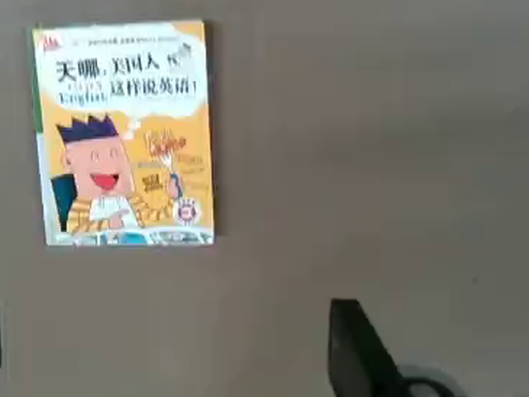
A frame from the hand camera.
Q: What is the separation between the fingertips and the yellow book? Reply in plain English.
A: It measures 0.428 m.
